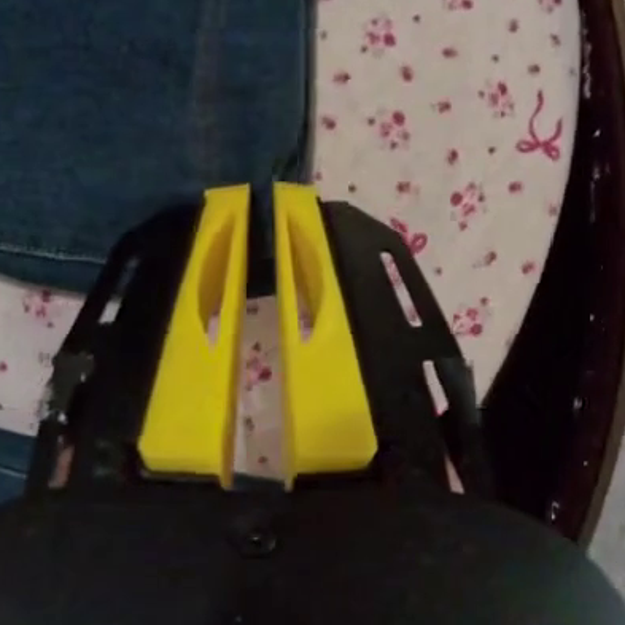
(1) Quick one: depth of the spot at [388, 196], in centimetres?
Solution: 18 cm
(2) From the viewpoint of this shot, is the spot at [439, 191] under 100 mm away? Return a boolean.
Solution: False
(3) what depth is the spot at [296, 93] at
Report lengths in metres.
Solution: 0.16 m
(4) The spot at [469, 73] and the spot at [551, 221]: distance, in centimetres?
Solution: 8 cm
